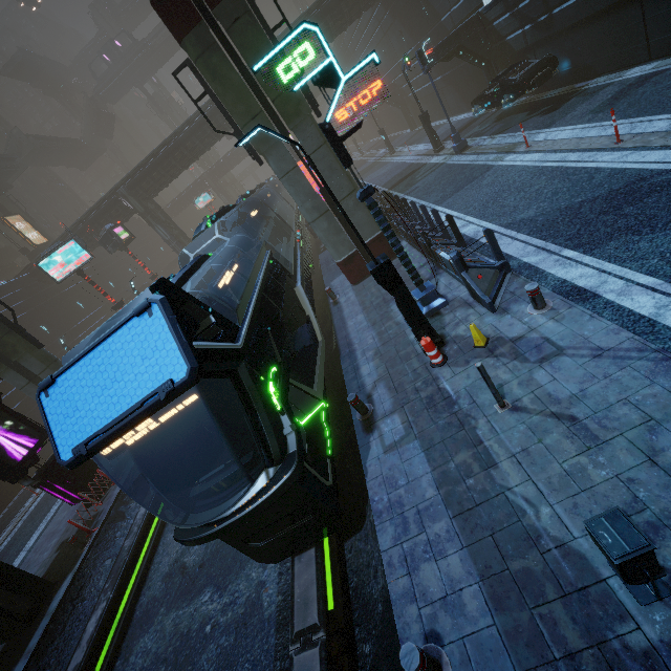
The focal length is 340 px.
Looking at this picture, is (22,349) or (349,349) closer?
(349,349)

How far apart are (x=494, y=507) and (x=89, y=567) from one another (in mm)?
12315

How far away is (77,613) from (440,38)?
34.3 m

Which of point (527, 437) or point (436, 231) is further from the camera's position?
point (436, 231)

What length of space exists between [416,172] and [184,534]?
22.3 m

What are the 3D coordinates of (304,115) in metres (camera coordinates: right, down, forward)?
(-0.98, -6.97, 10.65)

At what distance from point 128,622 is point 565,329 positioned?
41.0ft

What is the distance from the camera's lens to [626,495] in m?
3.88

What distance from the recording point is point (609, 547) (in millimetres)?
2908

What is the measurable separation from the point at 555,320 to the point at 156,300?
677 cm

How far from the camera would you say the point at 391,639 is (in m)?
4.73

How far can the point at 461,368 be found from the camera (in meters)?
6.84

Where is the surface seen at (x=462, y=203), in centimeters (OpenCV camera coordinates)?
(498, -514, 1311)

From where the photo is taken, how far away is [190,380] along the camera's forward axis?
13.7 ft

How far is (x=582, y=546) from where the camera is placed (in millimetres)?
3785

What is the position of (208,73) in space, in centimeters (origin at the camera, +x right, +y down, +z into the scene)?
(-377, -775, 994)

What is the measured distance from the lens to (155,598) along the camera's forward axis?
29.1 ft

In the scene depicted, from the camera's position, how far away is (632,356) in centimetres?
498

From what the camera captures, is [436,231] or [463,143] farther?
[463,143]

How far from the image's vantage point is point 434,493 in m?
5.26

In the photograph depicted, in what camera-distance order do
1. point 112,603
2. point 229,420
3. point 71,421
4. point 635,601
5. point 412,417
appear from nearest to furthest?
point 635,601, point 71,421, point 229,420, point 412,417, point 112,603

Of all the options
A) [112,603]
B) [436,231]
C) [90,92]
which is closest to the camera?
[112,603]

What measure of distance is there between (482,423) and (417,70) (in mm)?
33413
